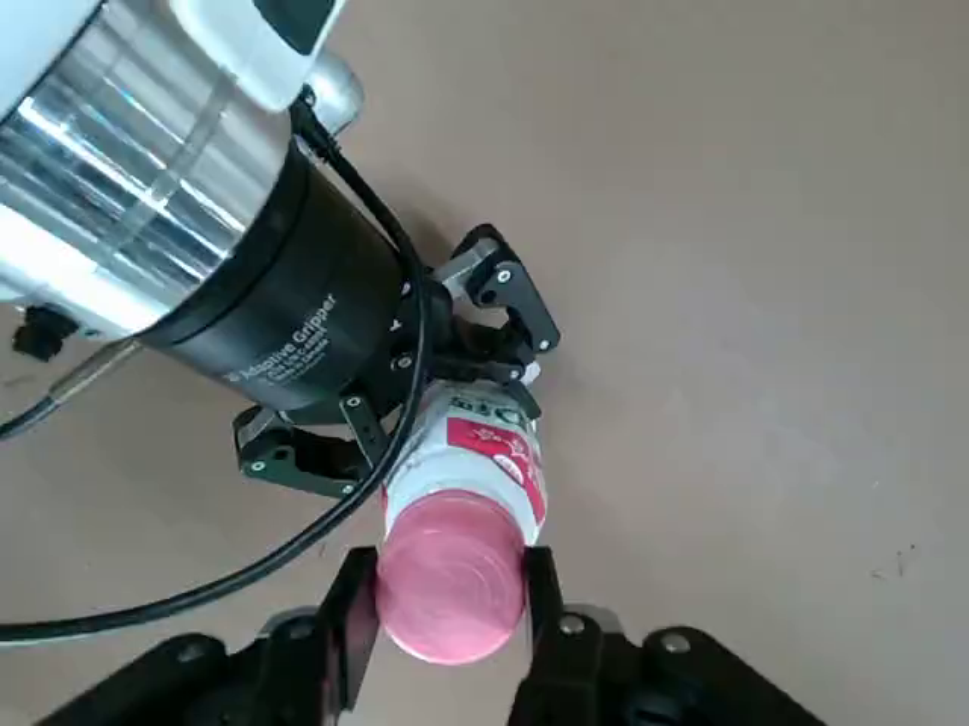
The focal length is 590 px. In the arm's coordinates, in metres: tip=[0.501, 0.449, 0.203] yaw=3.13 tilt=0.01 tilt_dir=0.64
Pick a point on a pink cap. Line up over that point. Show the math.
Pink cap: at (448, 586)
Going straight down, the gripper lands at: (454, 570)
Error right in the picture ≈ 0.000 m
Error up in the picture ≈ 0.003 m
Picture right, in the arm's axes = (cos(yaw), sin(yaw)) = (cos(3.13), sin(3.13)) = (-1.000, 0.012)
Picture up, in the arm's axes = (-sin(yaw), cos(yaw)) = (-0.012, -1.000)
Move = error right · picture right + error up · picture up = 0.000 · (-1.000, 0.012) + 0.003 · (-0.012, -1.000) = (0.000, -0.003) m
New position = tip + move = (0.501, 0.449) + (0.000, -0.003) = (0.501, 0.446) m
Length of the move = √(0.000² + (-0.003)²) = 0.003 m
Lined up already (within 0.02 m)? 0.003 < 0.02, so yes
